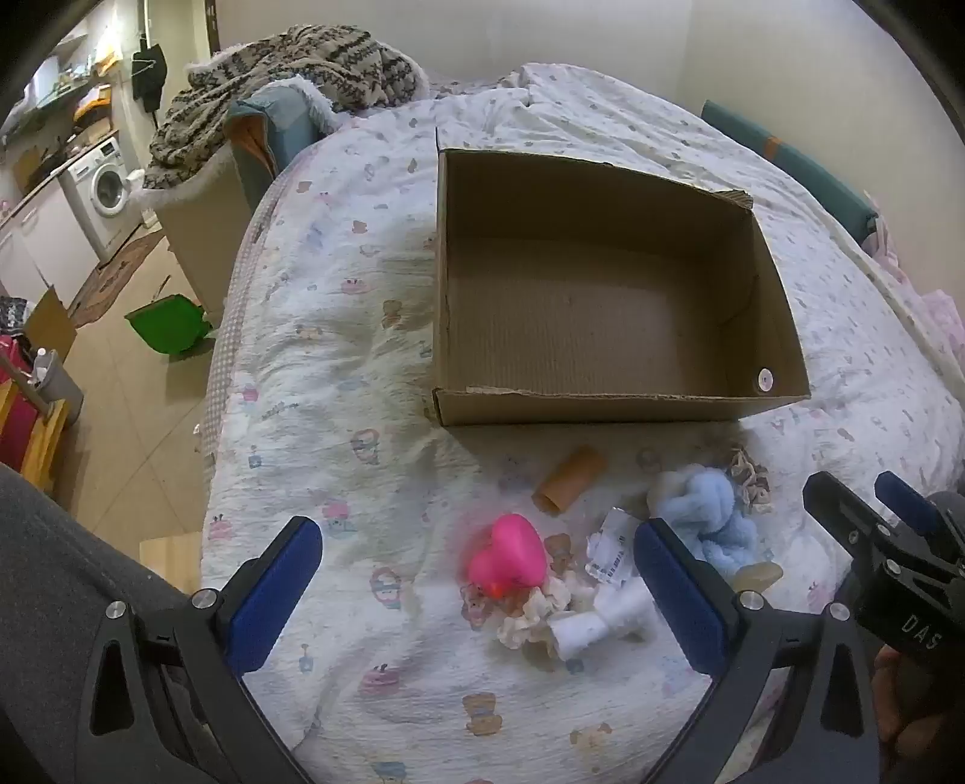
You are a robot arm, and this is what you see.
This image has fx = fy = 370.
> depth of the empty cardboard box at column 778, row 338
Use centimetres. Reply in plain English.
From the lens, the empty cardboard box at column 778, row 338 is about 23.0 centimetres away.
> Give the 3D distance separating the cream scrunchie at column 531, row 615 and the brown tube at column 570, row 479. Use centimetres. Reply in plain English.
A straight line from the cream scrunchie at column 531, row 615 to the brown tube at column 570, row 479 would be 9.9 centimetres long.
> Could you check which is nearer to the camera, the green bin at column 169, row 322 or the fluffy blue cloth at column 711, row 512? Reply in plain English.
Measured from the camera, the closer of the green bin at column 169, row 322 and the fluffy blue cloth at column 711, row 512 is the fluffy blue cloth.
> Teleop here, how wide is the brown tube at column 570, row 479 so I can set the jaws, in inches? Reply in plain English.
The estimated width of the brown tube at column 570, row 479 is 1.0 inches.
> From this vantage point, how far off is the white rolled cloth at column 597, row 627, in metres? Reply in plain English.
The white rolled cloth at column 597, row 627 appears at a camera distance of 0.156 metres.
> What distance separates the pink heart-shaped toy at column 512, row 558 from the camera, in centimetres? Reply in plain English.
From the lens, the pink heart-shaped toy at column 512, row 558 is about 18.2 centimetres away.
